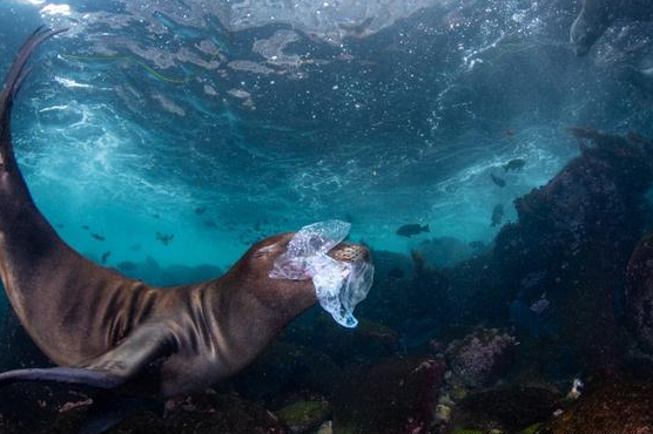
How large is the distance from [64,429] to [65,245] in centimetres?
202

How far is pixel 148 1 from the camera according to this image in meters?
10.5

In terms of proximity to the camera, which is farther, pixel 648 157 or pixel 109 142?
pixel 109 142

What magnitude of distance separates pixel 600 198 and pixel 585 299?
366 centimetres

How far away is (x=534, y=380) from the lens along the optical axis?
23.5 ft

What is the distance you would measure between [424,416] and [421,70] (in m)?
11.6

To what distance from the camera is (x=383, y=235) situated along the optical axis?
5664cm

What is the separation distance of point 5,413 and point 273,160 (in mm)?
17353

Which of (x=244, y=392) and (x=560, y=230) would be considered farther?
(x=560, y=230)

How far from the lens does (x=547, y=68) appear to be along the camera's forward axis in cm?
1477

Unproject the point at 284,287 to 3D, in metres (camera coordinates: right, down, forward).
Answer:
(-0.33, 0.56, 3.20)

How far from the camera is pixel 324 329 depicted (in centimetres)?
1050

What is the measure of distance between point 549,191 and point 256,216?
28107 mm

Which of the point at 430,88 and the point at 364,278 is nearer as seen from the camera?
the point at 364,278

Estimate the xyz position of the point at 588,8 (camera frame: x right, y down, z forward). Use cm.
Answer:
(650, -517, 1043)

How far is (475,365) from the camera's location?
756cm

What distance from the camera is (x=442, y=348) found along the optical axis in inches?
346

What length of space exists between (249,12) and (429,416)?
1029cm

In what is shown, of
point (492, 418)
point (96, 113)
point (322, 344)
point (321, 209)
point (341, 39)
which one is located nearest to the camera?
point (492, 418)

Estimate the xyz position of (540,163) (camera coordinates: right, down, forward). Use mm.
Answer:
(14170, -3539, 27698)

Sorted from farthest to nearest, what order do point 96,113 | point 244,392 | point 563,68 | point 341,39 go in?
point 96,113
point 563,68
point 341,39
point 244,392

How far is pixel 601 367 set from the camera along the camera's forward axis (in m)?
4.61

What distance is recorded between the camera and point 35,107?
17.0 meters
